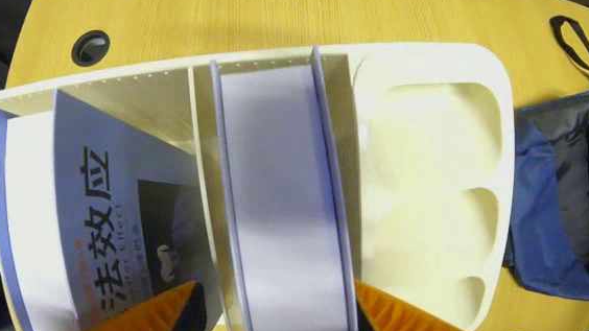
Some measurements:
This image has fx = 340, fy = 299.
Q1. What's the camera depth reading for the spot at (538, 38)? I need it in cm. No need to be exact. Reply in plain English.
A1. 38 centimetres from the camera.

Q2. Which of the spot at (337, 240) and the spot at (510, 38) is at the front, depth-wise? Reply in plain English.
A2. The spot at (337, 240), I think.

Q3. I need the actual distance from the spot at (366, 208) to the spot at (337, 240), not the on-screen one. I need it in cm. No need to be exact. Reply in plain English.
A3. Just about 6 centimetres.

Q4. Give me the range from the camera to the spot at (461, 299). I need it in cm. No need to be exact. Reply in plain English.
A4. 18 centimetres.

